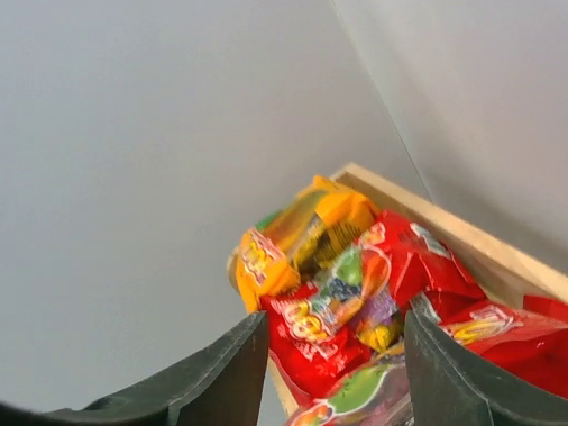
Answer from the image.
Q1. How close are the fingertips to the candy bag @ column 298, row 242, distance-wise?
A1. ~26.0 cm

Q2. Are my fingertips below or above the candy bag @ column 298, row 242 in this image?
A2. below

